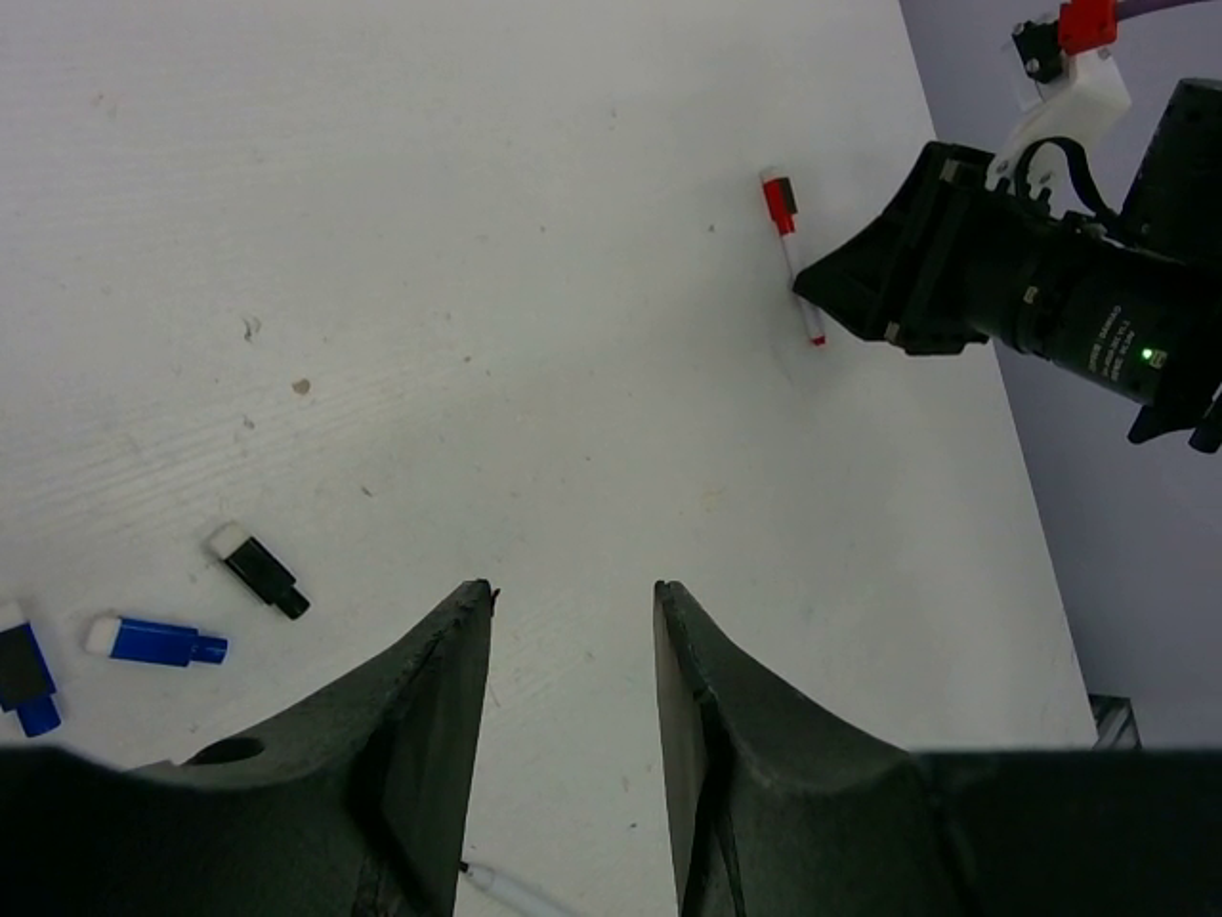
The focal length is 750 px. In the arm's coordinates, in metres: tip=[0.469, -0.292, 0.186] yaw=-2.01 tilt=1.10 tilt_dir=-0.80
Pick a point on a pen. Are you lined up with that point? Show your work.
Pen: at (778, 190)
Spot straight below the gripper: (343, 577)
Error right in the picture ≈ 0.239 m
Error up in the picture ≈ 0.230 m
Picture right, in the arm's axes = (cos(yaw), sin(yaw)) = (cos(-2.01), sin(-2.01)) = (-0.425, -0.905)
Picture up, in the arm's axes = (-sin(yaw), cos(yaw)) = (0.905, -0.425)
Move = error right * picture right + error up * picture up = 0.239 * (-0.425, -0.905) + 0.230 * (0.905, -0.425) = (0.107, -0.314) m
Goal = tip + move = (0.469, -0.292) + (0.107, -0.314) = (0.576, -0.606) m
Distance to move = sqrt(0.107^2 + (-0.314)^2) = 0.332 m
Lined up (within 0.02 m)? 0.332 >= 0.02, so no
